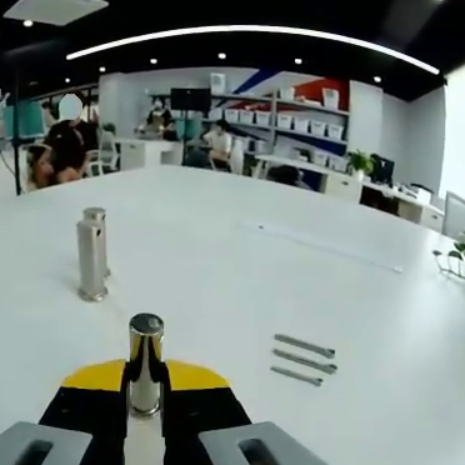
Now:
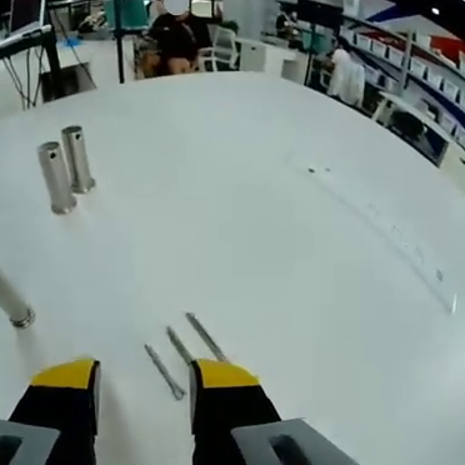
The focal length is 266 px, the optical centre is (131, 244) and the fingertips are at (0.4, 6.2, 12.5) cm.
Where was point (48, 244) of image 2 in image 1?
[99, 329]
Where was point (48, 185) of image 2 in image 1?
[81, 268]
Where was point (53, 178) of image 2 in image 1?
[91, 259]
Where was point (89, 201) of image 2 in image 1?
[114, 287]
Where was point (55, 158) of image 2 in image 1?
[99, 235]
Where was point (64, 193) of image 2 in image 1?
[98, 278]
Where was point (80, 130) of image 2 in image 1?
[104, 212]
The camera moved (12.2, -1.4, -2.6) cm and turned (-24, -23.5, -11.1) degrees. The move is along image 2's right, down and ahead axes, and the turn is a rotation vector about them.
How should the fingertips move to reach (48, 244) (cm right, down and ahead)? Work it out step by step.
Match in image 1: (99, 329)
Lens distortion: small
Without the rotation = (99, 329) rotated by (24, 23.5, 11.1) degrees = (206, 218)
Parallax in x = 206 - 48 = 158 px
Pixels from centre = 206 - 131 = 75 px
Depth = (focal length * move right - pixels from centre * move ahead) / parallax = (266 * 12.2 - 75 * (-2.6)) / 158 = (3245.2 - (-195)) / 158 = 3440.2 / 158 = 21.8 cm
Right of the camera ≈ -7.1 cm
Down from the camera ≈ 0.0 cm
From the fingertips = (right, down, depth) - fingertips = (-7.1, 0.0, 21.8) - (0.4, 6.2, 12.5) = (-7.5, -6.2, 9.3) cm
Between the fingers? no
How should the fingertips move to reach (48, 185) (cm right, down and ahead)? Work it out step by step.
Match in image 1: (81, 268)
Lens distortion: small
Without the rotation = (81, 268) rotated by (24, 23.5, 11.1) degrees = (201, 152)
Parallax in x = 201 - 48 = 153 px
Pixels from centre = 201 - 131 = 70 px
Depth = (focal length * move right - pixels from centre * move ahead) / parallax = (266 * 12.2 - 70 * (-2.6)) / 153 = (3245.2 - (-182)) / 153 = 3427.2 / 153 = 22.4 cm
Right of the camera ≈ -7.4 cm
Down from the camera ≈ -5.2 cm
From the fingertips = (right, down, depth) - fingertips = (-7.4, -5.2, 22.4) - (0.4, 6.2, 12.5) = (-7.8, -11.4, 9.9) cm
Between the fingers? no
